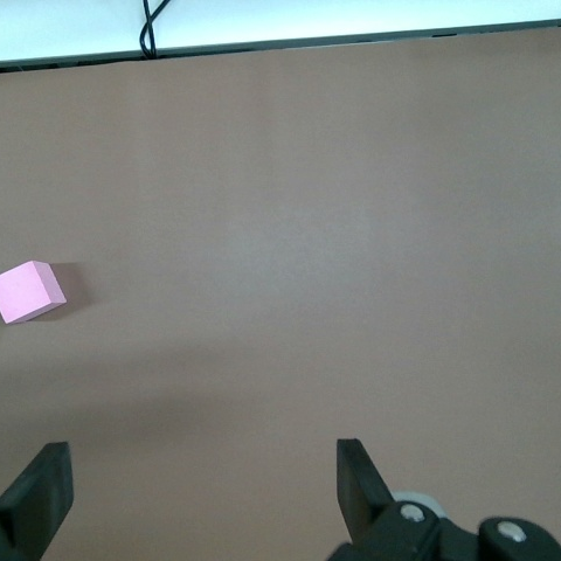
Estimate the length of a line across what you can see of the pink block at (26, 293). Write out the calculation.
Physical span: about 6.4 cm
Endpoints: (15, 268), (37, 315)
Span in the image = sqrt((37 - 15)^2 + (315 - 268)^2) = 52 px
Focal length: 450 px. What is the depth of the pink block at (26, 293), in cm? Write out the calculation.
Distance = focal length * physical span / span in the image = 450 * 6.4 / 52 = 55.4 cm
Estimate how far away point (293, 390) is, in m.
0.623
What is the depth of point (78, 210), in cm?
62.4
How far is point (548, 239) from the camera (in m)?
0.638
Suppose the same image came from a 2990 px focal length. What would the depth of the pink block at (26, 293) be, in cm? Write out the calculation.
Distance = focal length * physical span / span in the image = 2990 * 6.4 / 52 = 368.0 cm
